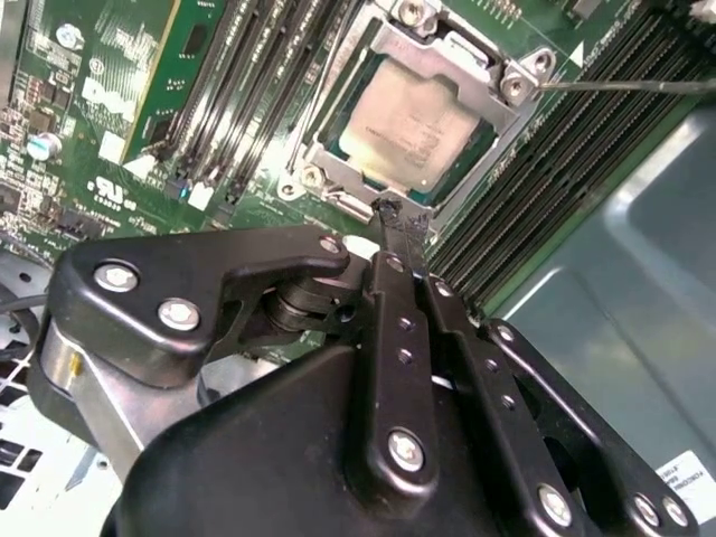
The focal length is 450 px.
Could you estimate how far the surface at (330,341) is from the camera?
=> 11.7 centimetres
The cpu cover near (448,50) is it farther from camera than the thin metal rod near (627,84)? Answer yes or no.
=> yes
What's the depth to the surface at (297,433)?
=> 6.5 centimetres
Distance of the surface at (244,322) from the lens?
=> 10.2 centimetres
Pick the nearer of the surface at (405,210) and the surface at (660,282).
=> the surface at (660,282)
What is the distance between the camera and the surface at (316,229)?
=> 12.1 centimetres
